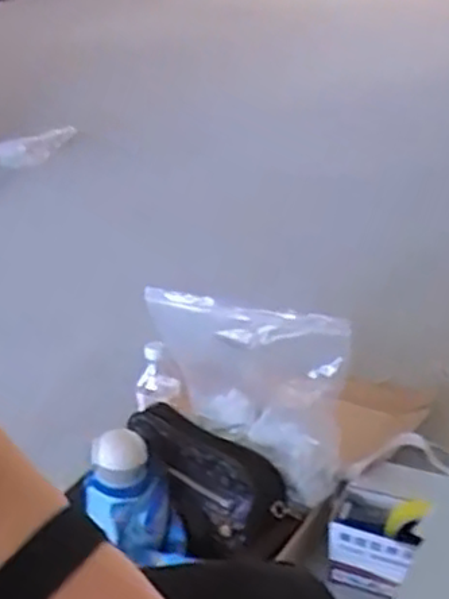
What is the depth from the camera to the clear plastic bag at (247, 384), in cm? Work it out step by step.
Opposite edges: (307, 313), (307, 508)
Actual size across the view ≈ 26.7 cm
Apparent size = 508 − 313 = 195 px
Focal length ≈ 810 px
Depth = focal length × actual size ÷ apparent size = 810 × 26.7 ÷ 195 = 110.9 cm
